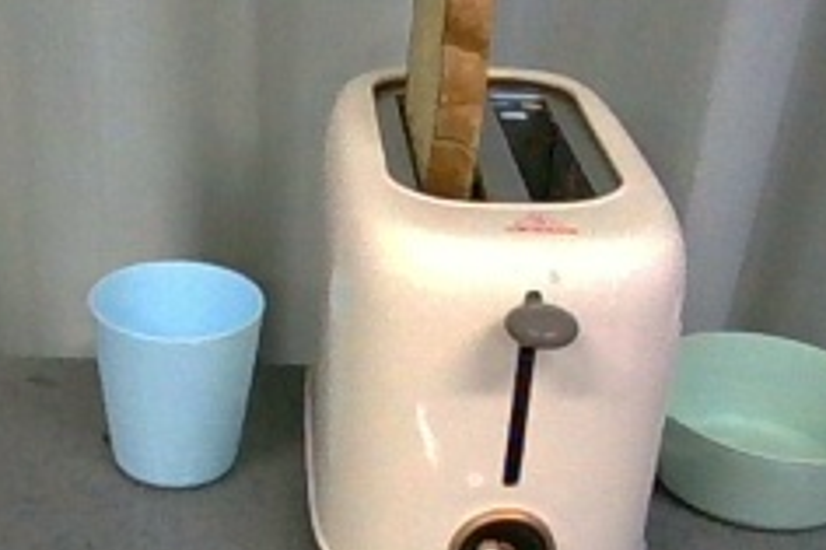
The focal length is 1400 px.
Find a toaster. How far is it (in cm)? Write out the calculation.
Position in the image: (488, 387)
Edge pixels: (322, 327), (674, 354)
Apparent size = sqrt((674 - 322)^2 + (354 - 327)^2) = 353 px
Physical size ≈ 12.8 cm
Distance = focal length * physical size / apparent size = 1400 * 12.8 / 353 = 50.8 cm
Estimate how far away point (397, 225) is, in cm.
48.7
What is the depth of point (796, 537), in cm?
62.3
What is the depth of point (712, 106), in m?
0.664
